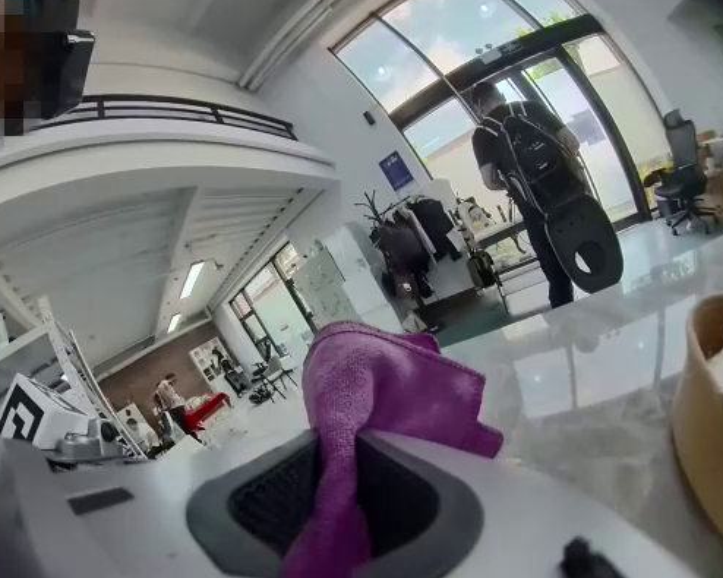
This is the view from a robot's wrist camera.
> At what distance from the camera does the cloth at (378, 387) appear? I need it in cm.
Close to 10.4 centimetres.
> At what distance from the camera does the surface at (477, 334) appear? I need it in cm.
Close to 197.1 centimetres.
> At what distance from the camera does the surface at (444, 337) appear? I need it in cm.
Close to 228.5 centimetres.
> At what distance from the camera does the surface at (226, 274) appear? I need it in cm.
Close to 465.6 centimetres.
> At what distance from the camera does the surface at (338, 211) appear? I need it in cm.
Close to 336.4 centimetres.
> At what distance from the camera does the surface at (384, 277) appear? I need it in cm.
Close to 294.9 centimetres.
